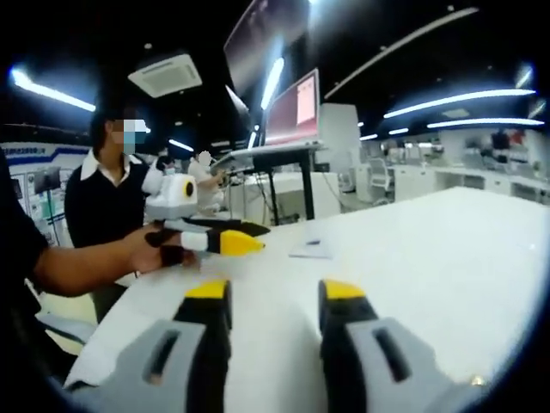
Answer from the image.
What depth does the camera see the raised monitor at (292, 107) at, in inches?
22.1 in
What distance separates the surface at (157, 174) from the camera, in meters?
0.215 m
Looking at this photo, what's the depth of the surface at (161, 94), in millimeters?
2252 mm
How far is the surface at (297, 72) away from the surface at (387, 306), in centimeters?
375.0 cm
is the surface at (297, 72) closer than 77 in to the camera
No
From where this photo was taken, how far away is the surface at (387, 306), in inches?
4.7 in
